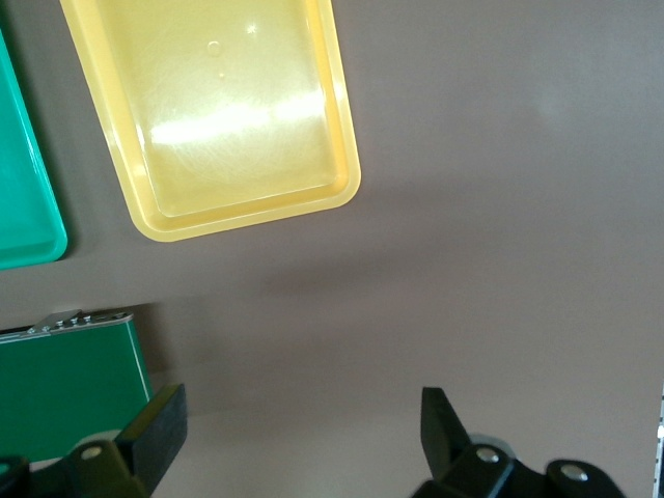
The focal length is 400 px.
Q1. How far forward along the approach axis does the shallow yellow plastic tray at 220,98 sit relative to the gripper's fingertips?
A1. 0.316 meters

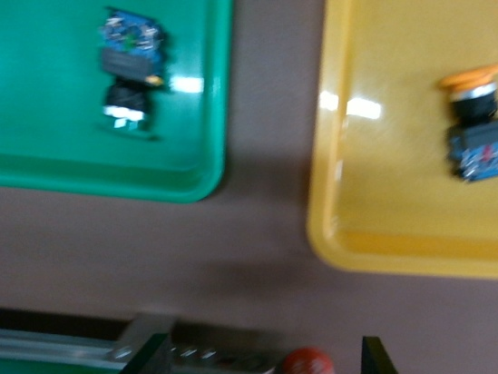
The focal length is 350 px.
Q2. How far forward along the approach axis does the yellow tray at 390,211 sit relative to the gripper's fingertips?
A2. 0.131 meters

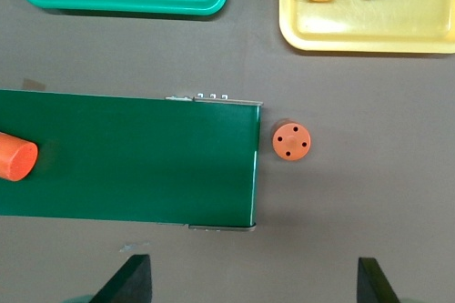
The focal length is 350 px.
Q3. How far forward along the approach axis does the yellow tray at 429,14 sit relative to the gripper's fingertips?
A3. 0.342 meters

